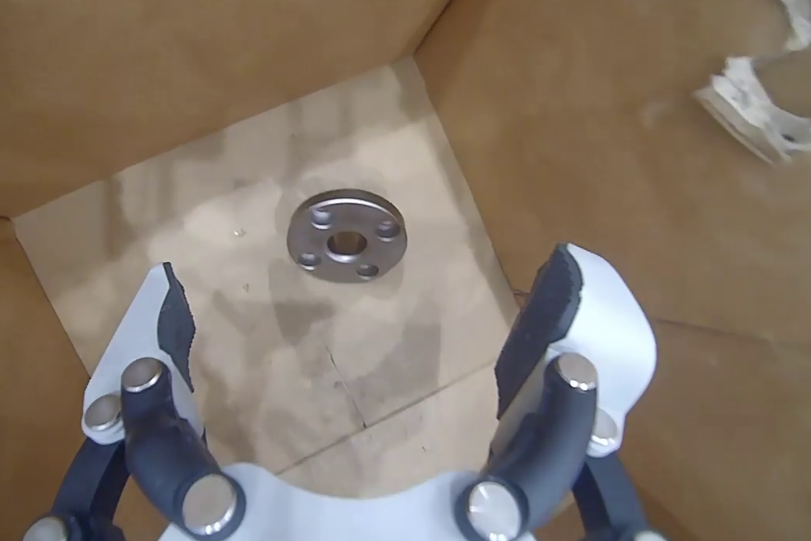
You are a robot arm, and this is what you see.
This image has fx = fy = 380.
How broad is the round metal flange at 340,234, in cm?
That'd be about 5.3 centimeters.

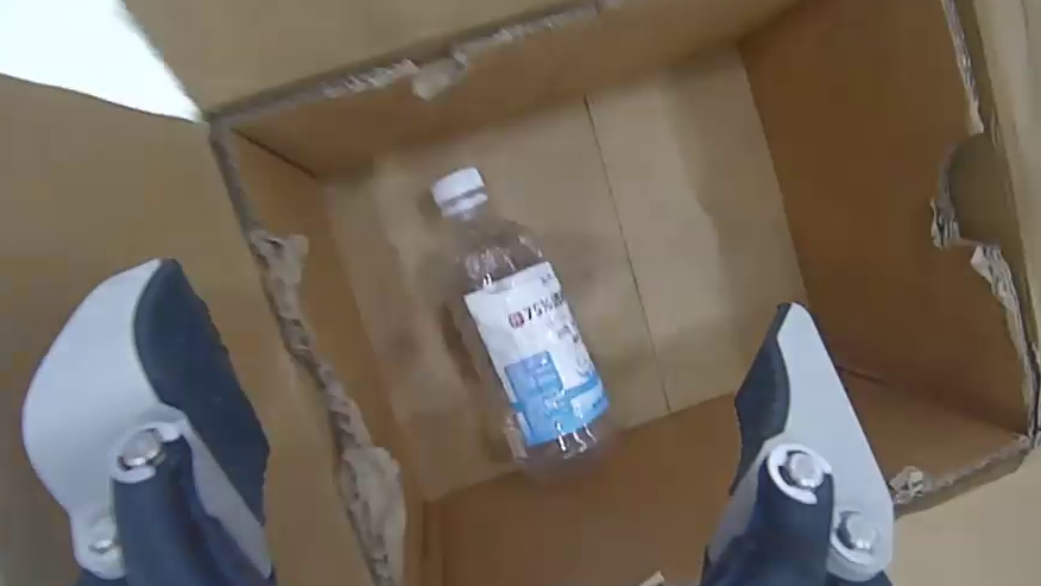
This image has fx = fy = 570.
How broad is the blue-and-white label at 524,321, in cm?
That'd be about 5.1 centimeters.

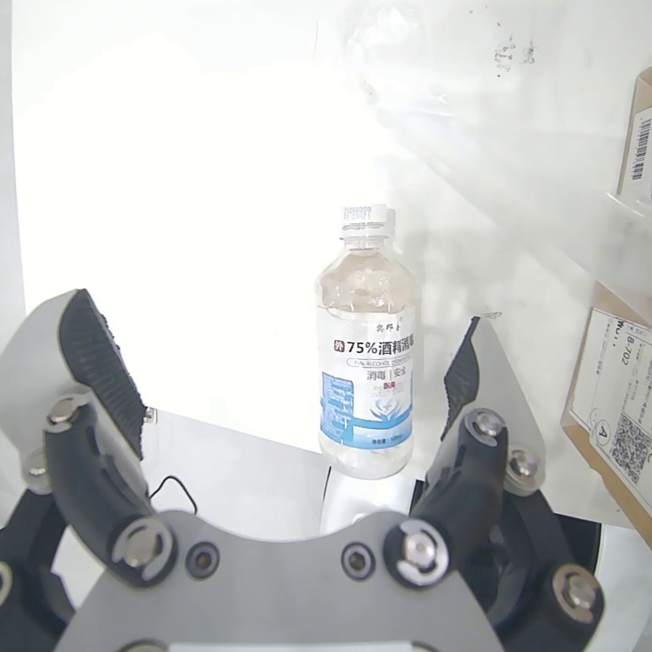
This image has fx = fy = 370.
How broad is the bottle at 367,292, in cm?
That'd be about 6.0 centimeters.

